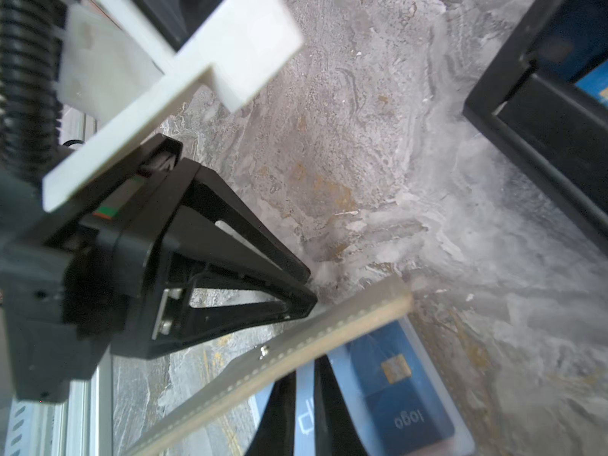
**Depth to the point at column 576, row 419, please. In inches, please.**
4 inches

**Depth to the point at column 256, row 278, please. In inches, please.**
4 inches

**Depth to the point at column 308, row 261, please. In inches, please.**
6 inches

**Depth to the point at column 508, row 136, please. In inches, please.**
4 inches

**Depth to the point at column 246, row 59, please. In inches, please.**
3 inches

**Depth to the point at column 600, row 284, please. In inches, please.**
4 inches

